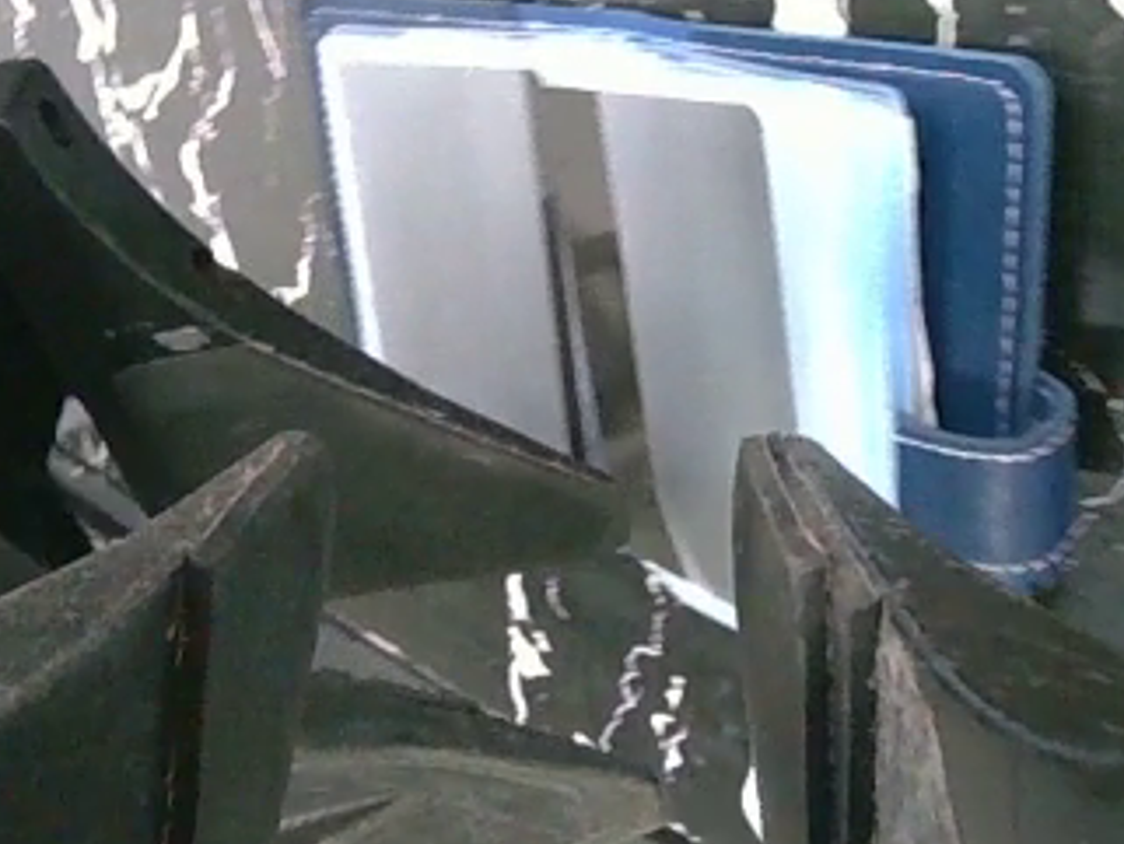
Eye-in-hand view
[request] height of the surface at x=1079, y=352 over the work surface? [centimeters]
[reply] 0.0 cm
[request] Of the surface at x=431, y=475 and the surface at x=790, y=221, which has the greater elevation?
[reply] the surface at x=431, y=475
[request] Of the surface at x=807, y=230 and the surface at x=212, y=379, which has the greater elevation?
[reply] the surface at x=212, y=379
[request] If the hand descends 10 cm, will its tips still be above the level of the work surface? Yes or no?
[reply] no
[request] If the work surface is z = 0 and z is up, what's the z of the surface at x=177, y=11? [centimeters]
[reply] 0.0 cm
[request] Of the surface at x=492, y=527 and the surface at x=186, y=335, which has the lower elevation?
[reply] the surface at x=492, y=527
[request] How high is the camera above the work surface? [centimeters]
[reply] 17.1 cm
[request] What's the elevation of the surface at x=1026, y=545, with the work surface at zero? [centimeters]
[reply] 2.2 cm
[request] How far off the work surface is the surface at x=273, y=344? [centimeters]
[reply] 6.2 cm
